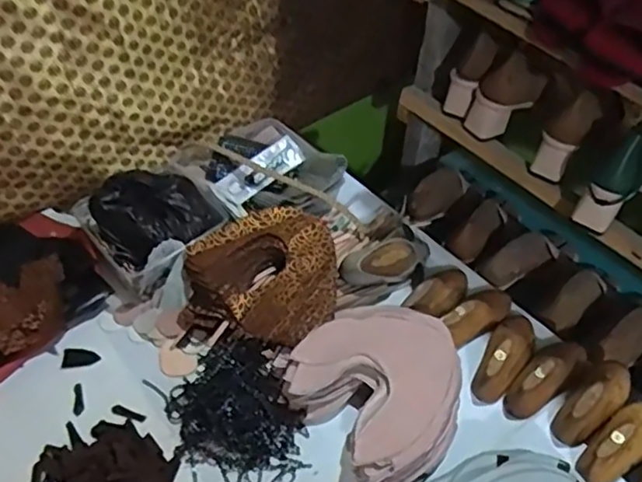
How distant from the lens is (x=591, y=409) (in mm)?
687

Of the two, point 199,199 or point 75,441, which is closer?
point 75,441

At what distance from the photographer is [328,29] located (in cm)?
104.9

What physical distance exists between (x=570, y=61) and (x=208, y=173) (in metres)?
0.525

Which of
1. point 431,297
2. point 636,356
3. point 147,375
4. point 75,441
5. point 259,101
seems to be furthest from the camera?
point 259,101

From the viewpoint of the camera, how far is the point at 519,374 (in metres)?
0.750

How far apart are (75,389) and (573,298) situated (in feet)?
2.271

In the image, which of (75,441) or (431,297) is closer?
(75,441)

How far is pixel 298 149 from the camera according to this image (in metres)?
0.948

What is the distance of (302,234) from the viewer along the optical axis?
79.0cm

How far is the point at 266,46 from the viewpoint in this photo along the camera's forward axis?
0.979 meters

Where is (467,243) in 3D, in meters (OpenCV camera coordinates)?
(0.241, 0.004, 1.006)

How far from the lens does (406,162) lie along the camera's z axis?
118.4cm

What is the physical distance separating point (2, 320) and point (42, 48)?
1.084 ft

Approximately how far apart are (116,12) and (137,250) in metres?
0.302

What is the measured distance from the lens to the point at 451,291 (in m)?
0.816

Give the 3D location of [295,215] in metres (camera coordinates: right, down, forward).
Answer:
(-0.034, -0.034, 0.814)

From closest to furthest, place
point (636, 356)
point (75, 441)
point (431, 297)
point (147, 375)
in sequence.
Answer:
point (75, 441) < point (147, 375) < point (431, 297) < point (636, 356)

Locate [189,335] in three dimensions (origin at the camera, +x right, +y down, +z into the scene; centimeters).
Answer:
(-16.3, 11.7, 75.9)

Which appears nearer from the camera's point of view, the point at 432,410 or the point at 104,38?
the point at 432,410

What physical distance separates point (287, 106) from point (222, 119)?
148 millimetres

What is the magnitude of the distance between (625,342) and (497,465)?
13.43 inches

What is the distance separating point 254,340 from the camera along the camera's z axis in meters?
0.750
